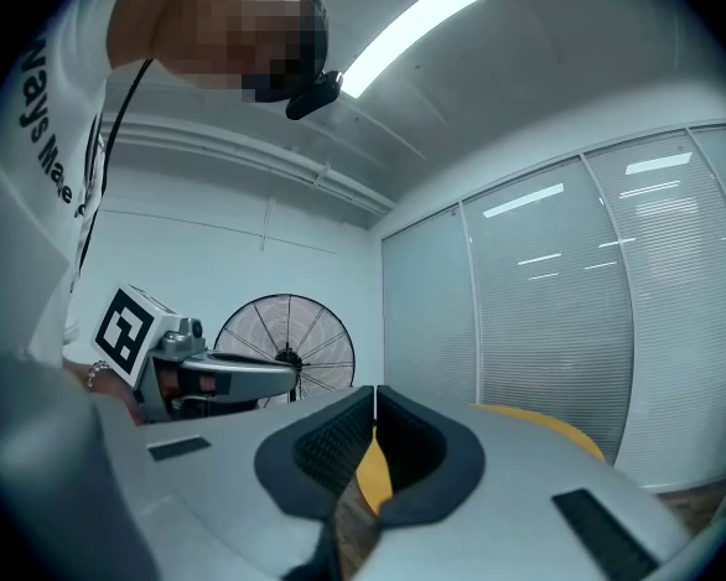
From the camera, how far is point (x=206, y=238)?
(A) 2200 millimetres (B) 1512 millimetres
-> (B) 1512 millimetres
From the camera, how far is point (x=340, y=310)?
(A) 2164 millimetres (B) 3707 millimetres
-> (A) 2164 millimetres
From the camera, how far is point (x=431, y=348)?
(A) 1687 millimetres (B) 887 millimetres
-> (A) 1687 millimetres
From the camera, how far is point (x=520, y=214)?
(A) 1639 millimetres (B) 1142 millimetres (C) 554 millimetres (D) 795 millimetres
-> (B) 1142 millimetres
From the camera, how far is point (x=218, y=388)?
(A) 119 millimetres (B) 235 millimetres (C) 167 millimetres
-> (A) 119 millimetres
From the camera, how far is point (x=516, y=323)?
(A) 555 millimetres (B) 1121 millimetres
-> (B) 1121 millimetres
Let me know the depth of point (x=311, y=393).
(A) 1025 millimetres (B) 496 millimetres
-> (A) 1025 millimetres
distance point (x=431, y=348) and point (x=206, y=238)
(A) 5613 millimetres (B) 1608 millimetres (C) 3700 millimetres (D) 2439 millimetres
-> (D) 2439 millimetres
